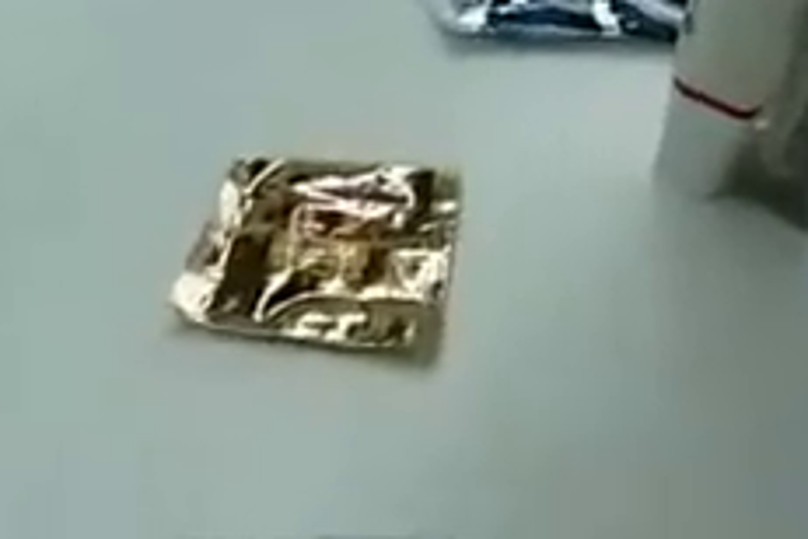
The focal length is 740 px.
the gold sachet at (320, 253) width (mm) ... 64
